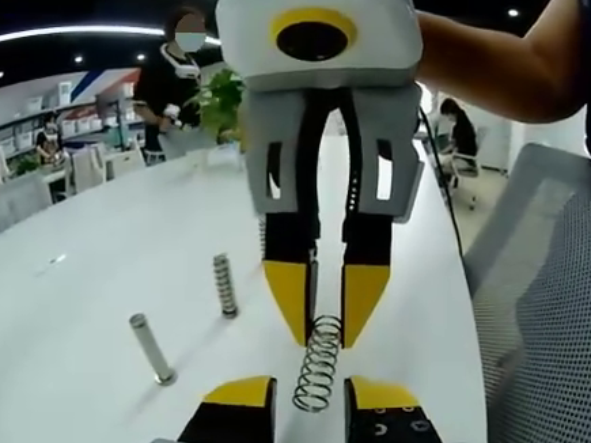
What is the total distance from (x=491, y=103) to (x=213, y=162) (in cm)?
100.5

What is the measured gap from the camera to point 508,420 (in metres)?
0.122

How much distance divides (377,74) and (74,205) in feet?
3.185

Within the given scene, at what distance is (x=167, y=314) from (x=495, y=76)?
378mm

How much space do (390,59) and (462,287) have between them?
245 millimetres

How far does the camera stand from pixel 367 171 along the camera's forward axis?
0.123m

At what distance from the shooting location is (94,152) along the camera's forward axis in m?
2.254

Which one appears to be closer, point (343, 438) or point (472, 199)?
point (343, 438)

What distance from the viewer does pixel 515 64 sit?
181 mm

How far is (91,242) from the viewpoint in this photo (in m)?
0.422

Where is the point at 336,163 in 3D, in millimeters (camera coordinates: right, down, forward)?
(125, -181, 879)

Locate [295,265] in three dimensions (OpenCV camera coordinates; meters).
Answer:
(0.000, 0.020, 0.131)

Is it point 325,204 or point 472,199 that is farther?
point 472,199

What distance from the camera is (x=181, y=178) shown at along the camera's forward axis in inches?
33.54

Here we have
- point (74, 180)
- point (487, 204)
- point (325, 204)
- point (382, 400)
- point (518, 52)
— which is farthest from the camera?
point (487, 204)

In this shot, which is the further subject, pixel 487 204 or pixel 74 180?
pixel 487 204

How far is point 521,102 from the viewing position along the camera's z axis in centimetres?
20.4

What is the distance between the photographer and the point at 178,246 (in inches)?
15.12

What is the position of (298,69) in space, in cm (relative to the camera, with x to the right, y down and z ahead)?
(0.0, -6.2, 10.6)

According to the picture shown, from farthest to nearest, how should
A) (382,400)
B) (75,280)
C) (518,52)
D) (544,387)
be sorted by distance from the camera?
1. (75,280)
2. (518,52)
3. (544,387)
4. (382,400)

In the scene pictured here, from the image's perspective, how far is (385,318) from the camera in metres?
0.223

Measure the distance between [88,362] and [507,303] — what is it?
385 mm

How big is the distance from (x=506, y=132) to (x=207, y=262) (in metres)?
5.077
